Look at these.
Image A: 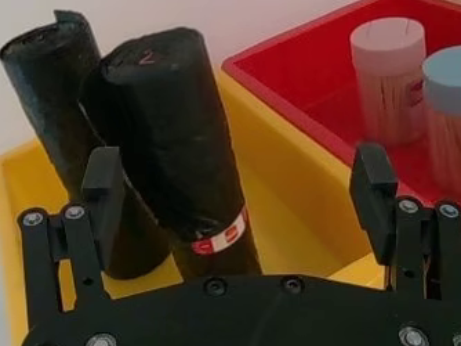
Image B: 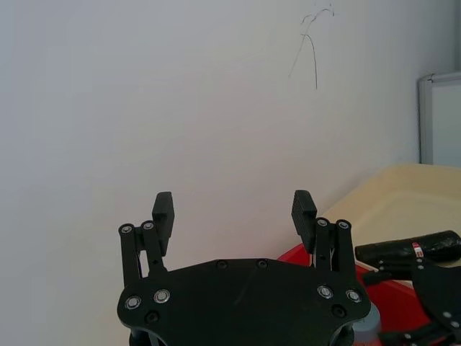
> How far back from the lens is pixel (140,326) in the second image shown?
0.096 m
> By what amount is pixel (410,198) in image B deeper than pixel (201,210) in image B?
0.182 m
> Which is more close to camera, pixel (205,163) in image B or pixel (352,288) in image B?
Pixel (352,288) in image B
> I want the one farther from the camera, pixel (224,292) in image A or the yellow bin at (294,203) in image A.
The yellow bin at (294,203) in image A
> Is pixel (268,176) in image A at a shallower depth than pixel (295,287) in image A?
No
